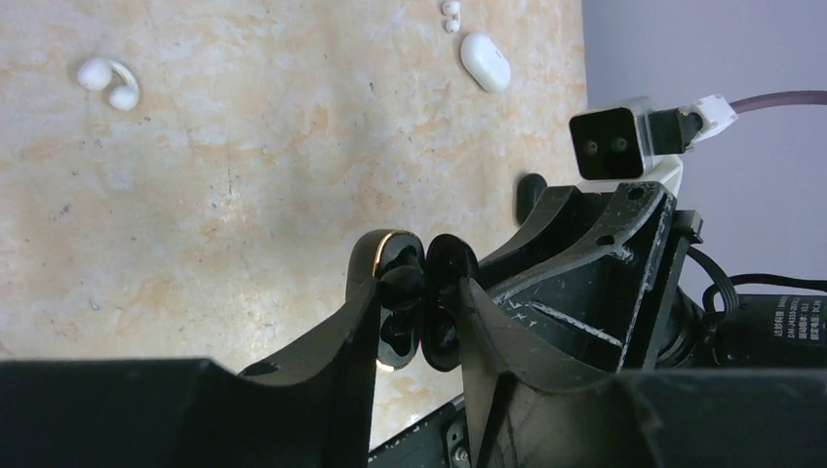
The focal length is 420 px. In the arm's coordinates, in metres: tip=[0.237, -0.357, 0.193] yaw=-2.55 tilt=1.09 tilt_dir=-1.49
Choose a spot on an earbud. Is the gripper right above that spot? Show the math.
Earbud: at (96, 70)
Spot straight below the gripper: (236, 264)
Error right in the picture ≈ -0.078 m
Error up in the picture ≈ 0.103 m
Picture right, in the arm's axes = (cos(yaw), sin(yaw)) = (cos(-2.55), sin(-2.55)) = (-0.830, -0.558)
Picture up, in the arm's axes = (-sin(yaw), cos(yaw)) = (0.558, -0.830)
Move = error right × picture right + error up × picture up = -0.078 × (-0.830, -0.558) + 0.103 × (0.558, -0.830) = (0.122, -0.042) m
New position = tip + move = (0.237, -0.357) + (0.122, -0.042) = (0.359, -0.399) m
Distance to move = √(0.122² + (-0.042)²) = 0.129 m
Lined up (within 0.02 m)? 0.129 ≥ 0.02, so no
